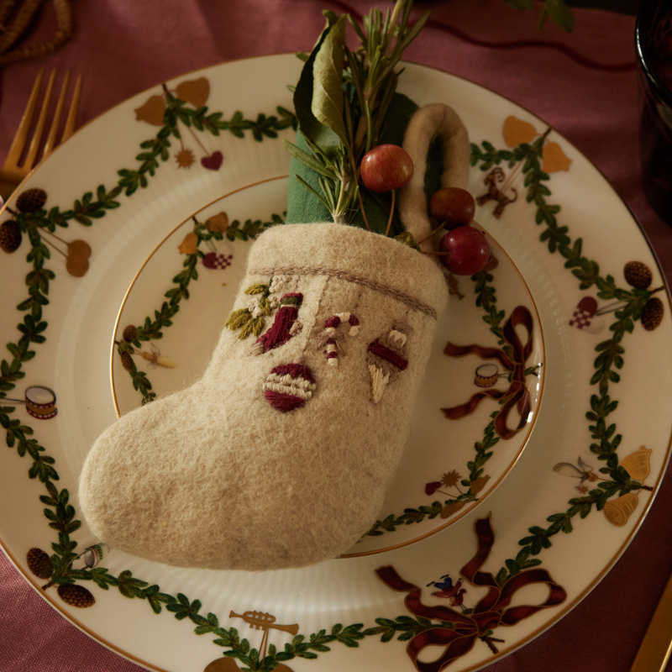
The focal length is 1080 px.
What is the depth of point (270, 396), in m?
0.356
